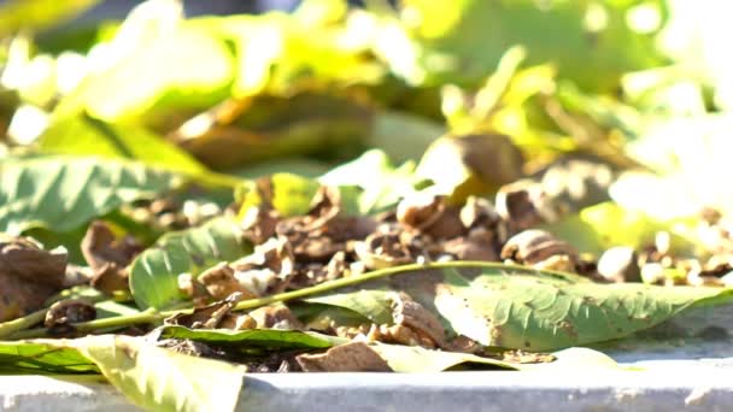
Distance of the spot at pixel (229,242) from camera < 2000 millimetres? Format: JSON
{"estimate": true}
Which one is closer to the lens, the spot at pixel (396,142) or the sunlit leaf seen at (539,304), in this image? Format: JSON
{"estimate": "sunlit leaf seen at (539,304)"}
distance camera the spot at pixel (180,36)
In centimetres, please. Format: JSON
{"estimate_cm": 93.7}
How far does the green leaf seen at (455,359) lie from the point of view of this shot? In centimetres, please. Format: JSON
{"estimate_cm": 58.5}
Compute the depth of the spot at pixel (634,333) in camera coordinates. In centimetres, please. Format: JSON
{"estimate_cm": 65.0}
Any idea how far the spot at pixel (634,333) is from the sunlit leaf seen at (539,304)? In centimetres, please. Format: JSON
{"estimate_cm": 3.7}
